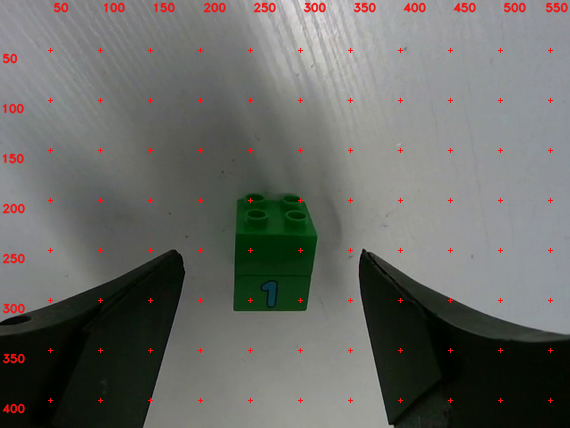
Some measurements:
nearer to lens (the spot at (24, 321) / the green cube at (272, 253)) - the spot at (24, 321)
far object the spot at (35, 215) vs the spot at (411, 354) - the spot at (35, 215)
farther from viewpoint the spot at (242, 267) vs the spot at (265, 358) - the spot at (265, 358)
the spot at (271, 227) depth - 13.5 cm
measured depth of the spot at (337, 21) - 12.9 cm
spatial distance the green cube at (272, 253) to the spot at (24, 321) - 8.0 cm
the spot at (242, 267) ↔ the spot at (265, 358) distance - 9.8 cm
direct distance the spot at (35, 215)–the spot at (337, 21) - 15.0 cm
